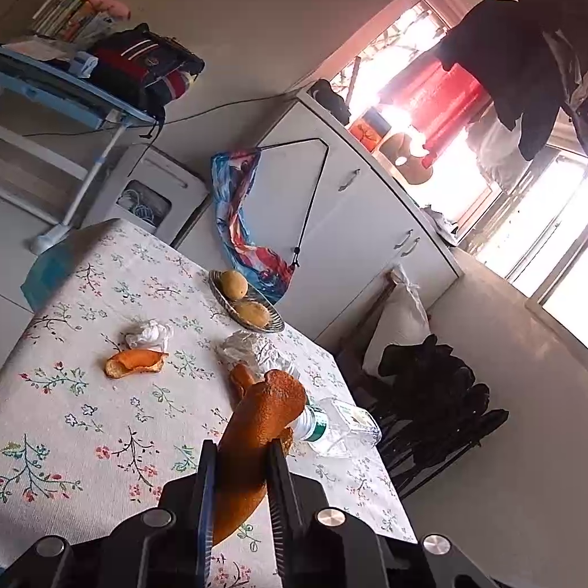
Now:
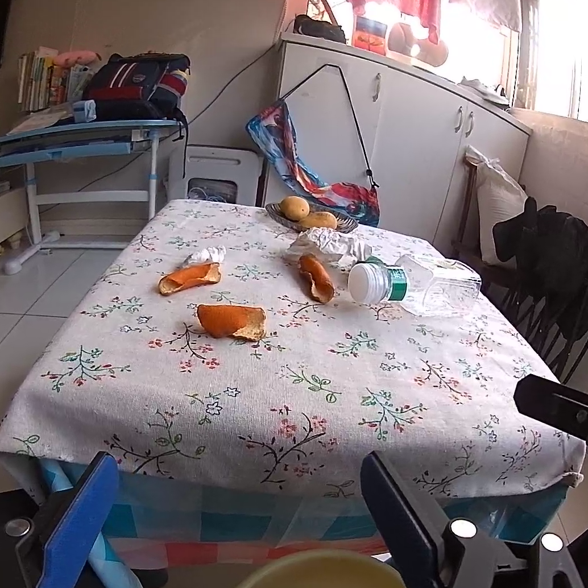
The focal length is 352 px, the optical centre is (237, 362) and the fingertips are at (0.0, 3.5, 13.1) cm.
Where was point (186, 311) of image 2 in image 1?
[130, 410]
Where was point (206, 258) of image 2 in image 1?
[155, 339]
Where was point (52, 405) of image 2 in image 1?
out of view
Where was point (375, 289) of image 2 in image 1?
[300, 431]
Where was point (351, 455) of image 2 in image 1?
out of view
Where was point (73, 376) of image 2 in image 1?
[20, 485]
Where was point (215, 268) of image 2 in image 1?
[163, 357]
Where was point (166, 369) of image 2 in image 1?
[117, 493]
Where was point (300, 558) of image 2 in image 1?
out of view
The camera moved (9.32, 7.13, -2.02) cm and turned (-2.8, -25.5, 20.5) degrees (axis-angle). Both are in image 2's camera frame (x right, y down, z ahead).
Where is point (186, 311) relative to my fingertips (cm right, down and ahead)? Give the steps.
Same point in image 1: (130, 410)
Lens distortion: small
With the camera's turn undone = (130, 410) rotated by (2.8, 25.5, -20.5) degrees = (307, 397)
Shift in x = 307 - 186 = 121 px
Pixels from centre = 307 - 237 = 70 px
Depth = (focal length * move right - pixels from centre * move ahead) / shift = (352 * 9.32 - 70 * (-2.02)) / 121 = (3280.64 - (-141.4)) / 121 = 3422.04 / 121 = 28.3 cm
Right of the camera = (x - centre x) * depth / focal length = (186 - 237) * 28.3 / 352 = -4.1 cm
Down from the camera = (y - centre y) * depth / focal length = (311 - 362) * 28.3 / 352 = -4.1 cm
Offset = (right, down, depth) - fingertips = (-4.1, -4.1, 28.3) - (0.0, 3.5, 13.1) = (-4.1, -7.6, 15.2) cm
Is that point where the fingertips would close? no
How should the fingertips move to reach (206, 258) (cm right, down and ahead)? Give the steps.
Same point in image 1: (155, 339)
Lens distortion: small
With the camera's turn undone = (155, 339) rotated by (2.8, 25.5, -20.5) degrees = (305, 324)
Shift in x = 305 - 206 = 99 px
Pixels from centre = 305 - 237 = 68 px
Depth = (focal length * move right - pixels from centre * move ahead) / shift = (352 * 9.32 - 68 * (-2.02)) / 99 = (3280.64 - (-137.36)) / 99 = 3418 / 99 = 34.5 cm
Right of the camera: about -3.1 cm
Down from the camera: about -10.6 cm
Offset = (right, down, depth) - fingertips = (-3.1, -10.6, 34.5) - (0.0, 3.5, 13.1) = (-3.1, -14.1, 21.4) cm
Is that point where the fingertips would close? no
